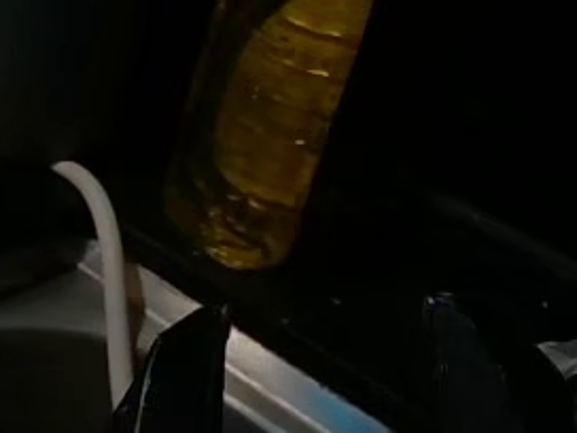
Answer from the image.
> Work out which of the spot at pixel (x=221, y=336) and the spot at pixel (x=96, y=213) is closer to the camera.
the spot at pixel (x=221, y=336)
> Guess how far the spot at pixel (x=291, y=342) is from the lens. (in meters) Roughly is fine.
0.40 m
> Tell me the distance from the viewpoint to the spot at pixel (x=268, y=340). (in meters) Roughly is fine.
0.41 m
